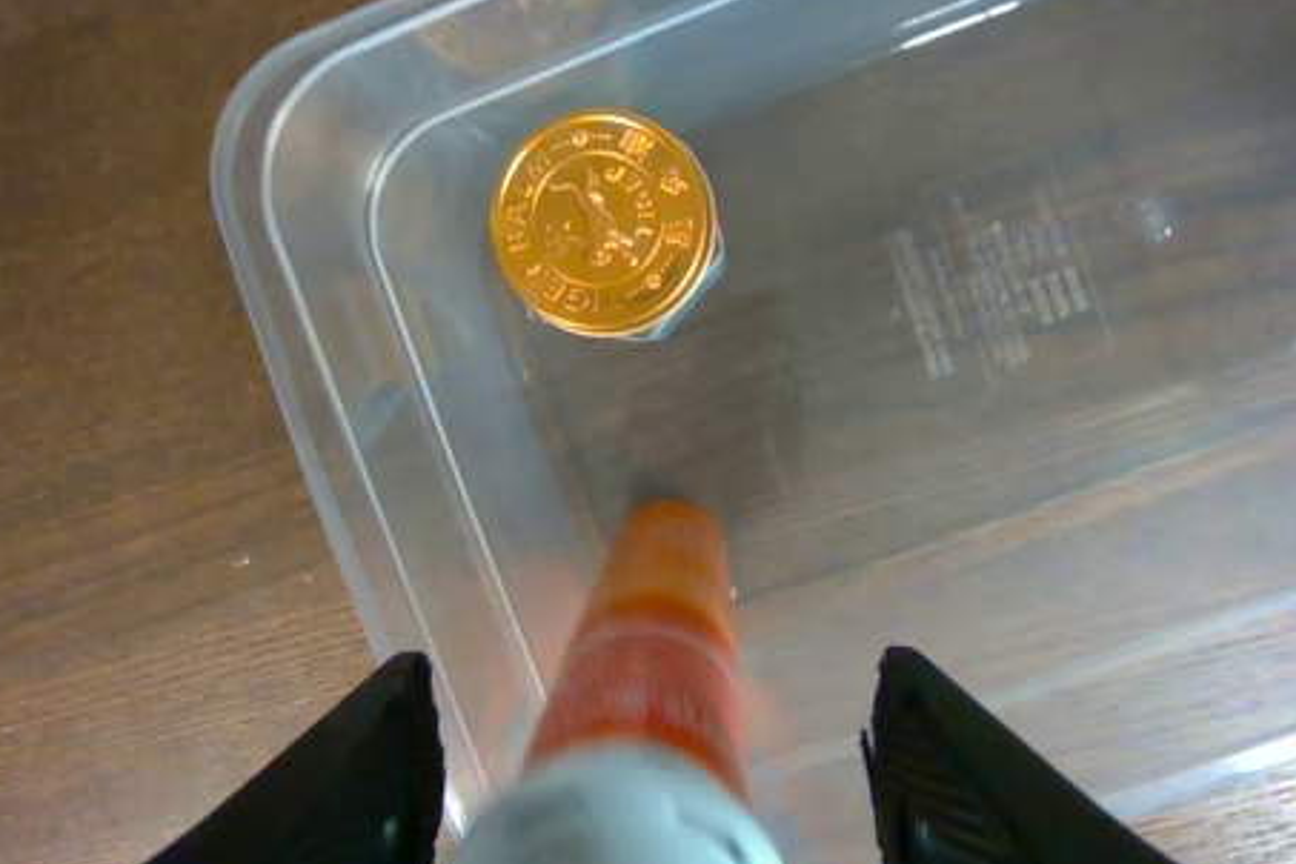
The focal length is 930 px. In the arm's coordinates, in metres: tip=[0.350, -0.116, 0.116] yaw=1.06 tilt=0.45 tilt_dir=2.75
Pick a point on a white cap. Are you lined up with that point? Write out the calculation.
White cap: pixel (619, 816)
Spot straight below the gripper: (654, 699)
Gap right in the picture ≈ -0.002 m
Gap up in the picture ≈ -0.005 m
Picture right, in the arm's axes = (cos(yaw), sin(yaw)) = (cos(1.06), sin(1.06)) = (0.489, 0.872)
Picture up, in the arm's axes = (-sin(yaw), cos(yaw)) = (-0.872, 0.489)
Move = gap right · picture right + gap up · picture up = -0.002 · (0.489, 0.872) + (-0.005) · (-0.872, 0.489) = (0.003, -0.004) m
Target = tip + move = (0.350, -0.116) + (0.003, -0.004) = (0.353, -0.120) m
Length of the move = √(0.003² + (-0.004)²) = 0.005 m
Lined up (within 0.02 m)? 0.005 < 0.02, so yes
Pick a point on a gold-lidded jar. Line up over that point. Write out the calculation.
Gold-lidded jar: pixel (607, 241)
Spot straight below the gripper: (654, 699)
Gap right in the picture ≈ -0.013 m
Gap up in the picture ≈ 0.054 m
Picture right, in the arm's axes = (cos(yaw), sin(yaw)) = (cos(1.06), sin(1.06)) = (0.489, 0.872)
Picture up, in the arm's axes = (-sin(yaw), cos(yaw)) = (-0.872, 0.489)
Move = gap right · picture right + gap up · picture up = -0.013 · (0.489, 0.872) + 0.054 · (-0.872, 0.489) = (-0.053, 0.015) m
Target = tip + move = (0.350, -0.116) + (-0.053, 0.015) = (0.297, -0.101) m
Length of the move = √((-0.053)² + 0.015²) = 0.055 m
Lined up to begin with (within 0.02 m)? 0.055 ≥ 0.02, so no
